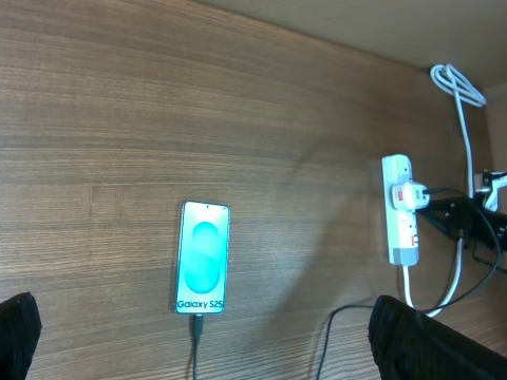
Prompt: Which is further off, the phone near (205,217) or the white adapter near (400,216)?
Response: The white adapter is further.

